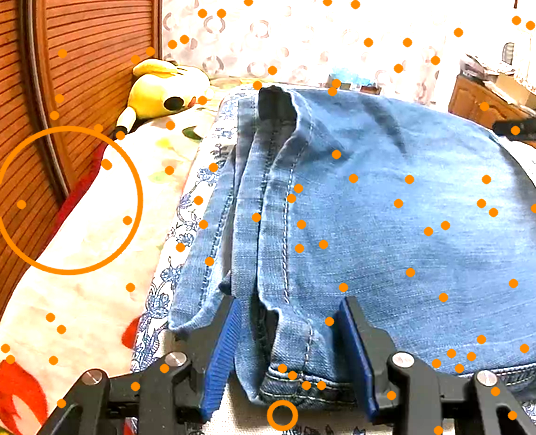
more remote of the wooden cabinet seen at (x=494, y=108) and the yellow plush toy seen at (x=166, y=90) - the wooden cabinet
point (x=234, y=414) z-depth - 9 cm
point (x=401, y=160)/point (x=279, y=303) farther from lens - point (x=401, y=160)
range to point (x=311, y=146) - 17 cm
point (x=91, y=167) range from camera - 67 cm
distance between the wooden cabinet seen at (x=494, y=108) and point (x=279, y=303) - 207 cm
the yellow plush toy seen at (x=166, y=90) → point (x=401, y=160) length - 79 cm
